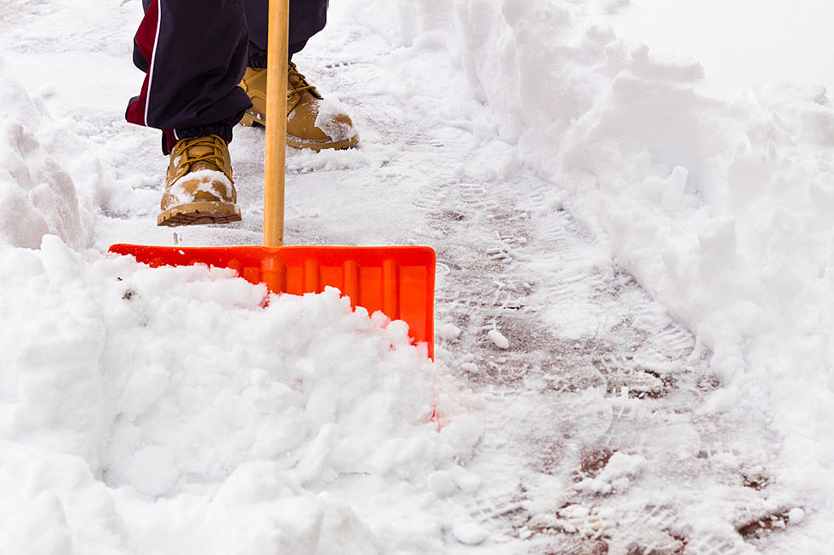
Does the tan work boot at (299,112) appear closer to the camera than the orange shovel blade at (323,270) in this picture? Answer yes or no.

No

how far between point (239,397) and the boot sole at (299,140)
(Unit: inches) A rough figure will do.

Somewhere around 33 in.

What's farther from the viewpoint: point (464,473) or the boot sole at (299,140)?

That's the boot sole at (299,140).

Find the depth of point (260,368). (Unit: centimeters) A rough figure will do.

146 cm from the camera.

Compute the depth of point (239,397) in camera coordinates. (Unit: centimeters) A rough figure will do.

Maybe 144 cm.

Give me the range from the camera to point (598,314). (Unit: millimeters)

Maybe 1739 mm.

